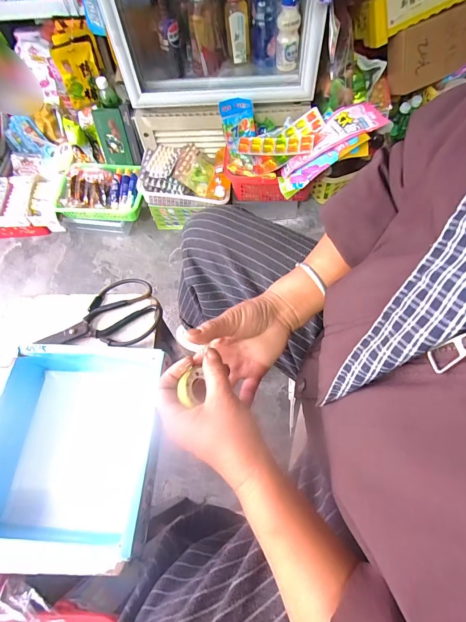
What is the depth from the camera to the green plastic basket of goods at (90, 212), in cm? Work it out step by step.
Edges: (59, 194), (143, 198)
Physical size across the line of sight ≈ 26.8 cm
Apparent size = sqrt((143 - 59)^2 + (198 - 194)^2) = 84 px
Focal length ≈ 320 px
Distance = focal length * physical size / apparent size = 320 * 26.8 / 84 = 102.1 cm
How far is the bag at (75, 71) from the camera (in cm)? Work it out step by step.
Edges: (69, 43), (89, 106)
Physical size across the line of sight ≈ 18.8 cm
Apparent size = sqrt((89 - 69)^2 + (106 - 43)^2) = 66 px
Distance = focal length * physical size / apparent size = 320 * 18.8 / 66 = 91.2 cm
